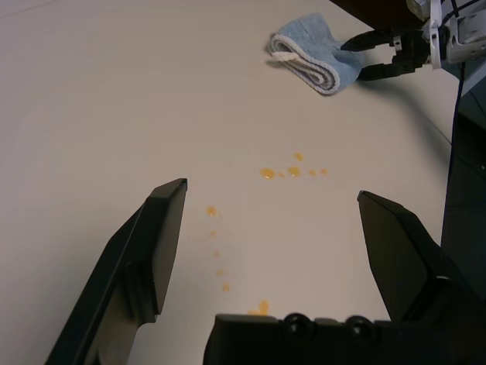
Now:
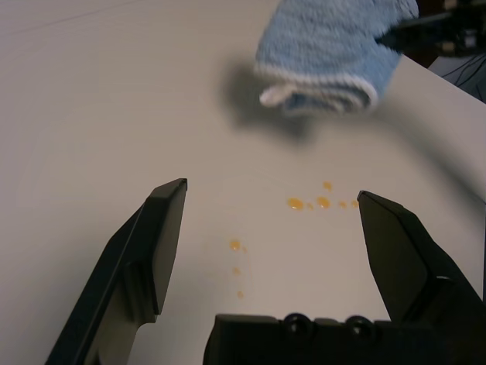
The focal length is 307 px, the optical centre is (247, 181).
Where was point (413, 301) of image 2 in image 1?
on the gripper
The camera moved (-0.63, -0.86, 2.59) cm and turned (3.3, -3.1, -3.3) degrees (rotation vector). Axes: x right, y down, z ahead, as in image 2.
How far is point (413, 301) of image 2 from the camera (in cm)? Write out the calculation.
In image 1: it moves with the camera, so can't triangulate
Depth by eye ≈ 8.4 cm
